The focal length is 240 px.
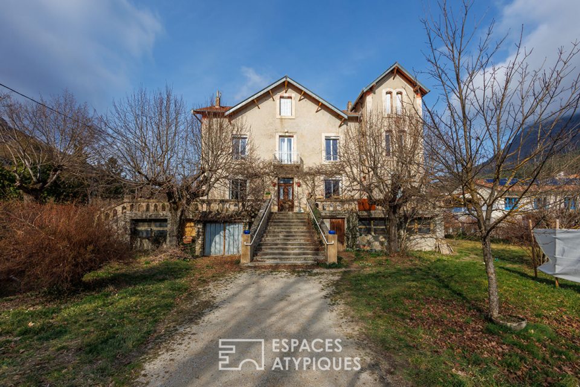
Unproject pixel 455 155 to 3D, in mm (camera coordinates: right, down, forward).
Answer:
(3004, -695, 4379)

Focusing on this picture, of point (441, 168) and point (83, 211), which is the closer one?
point (441, 168)

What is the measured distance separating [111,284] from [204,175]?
19.6ft

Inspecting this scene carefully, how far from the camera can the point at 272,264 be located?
965cm

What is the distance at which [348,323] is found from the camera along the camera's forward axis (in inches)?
192

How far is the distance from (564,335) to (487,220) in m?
2.50

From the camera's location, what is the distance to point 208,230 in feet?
45.3

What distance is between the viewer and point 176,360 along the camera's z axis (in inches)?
142

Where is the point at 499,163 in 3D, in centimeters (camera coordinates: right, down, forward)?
(365, -52, 422)

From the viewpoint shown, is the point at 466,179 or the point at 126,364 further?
the point at 466,179

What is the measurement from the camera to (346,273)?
864 cm

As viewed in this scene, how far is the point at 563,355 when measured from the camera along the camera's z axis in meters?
3.86

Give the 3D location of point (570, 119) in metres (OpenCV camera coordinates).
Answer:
(4.05, -1.07, 3.49)

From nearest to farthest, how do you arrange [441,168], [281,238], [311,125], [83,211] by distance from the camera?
1. [441,168]
2. [83,211]
3. [281,238]
4. [311,125]

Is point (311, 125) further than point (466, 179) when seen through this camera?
Yes

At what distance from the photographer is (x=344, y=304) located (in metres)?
5.86

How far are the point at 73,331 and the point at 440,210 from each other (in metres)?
9.25

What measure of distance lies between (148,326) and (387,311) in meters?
4.97

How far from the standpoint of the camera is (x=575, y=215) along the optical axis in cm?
927

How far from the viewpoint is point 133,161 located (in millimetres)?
10758

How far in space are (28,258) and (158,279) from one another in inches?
134

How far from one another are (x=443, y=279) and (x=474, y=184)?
4410mm

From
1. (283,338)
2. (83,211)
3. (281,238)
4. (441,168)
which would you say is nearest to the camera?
(283,338)
